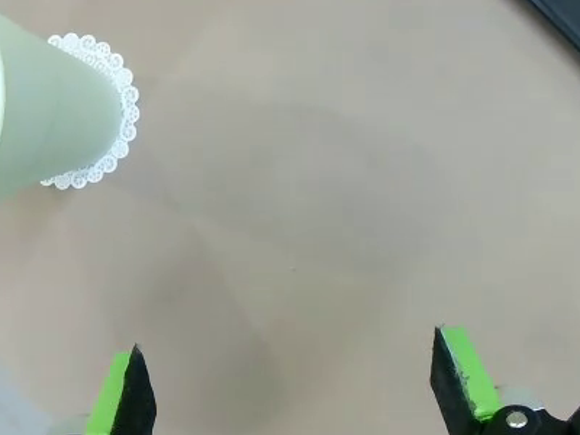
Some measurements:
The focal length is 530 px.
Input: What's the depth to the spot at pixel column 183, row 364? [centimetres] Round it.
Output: around 33 centimetres
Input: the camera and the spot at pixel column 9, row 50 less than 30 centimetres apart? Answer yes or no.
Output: yes
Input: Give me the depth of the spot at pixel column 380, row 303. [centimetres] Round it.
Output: around 33 centimetres
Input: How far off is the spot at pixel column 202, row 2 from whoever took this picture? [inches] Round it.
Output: around 12 inches
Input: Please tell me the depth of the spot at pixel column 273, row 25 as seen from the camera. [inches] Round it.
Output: around 12 inches
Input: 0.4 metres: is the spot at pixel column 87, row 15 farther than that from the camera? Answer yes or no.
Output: no
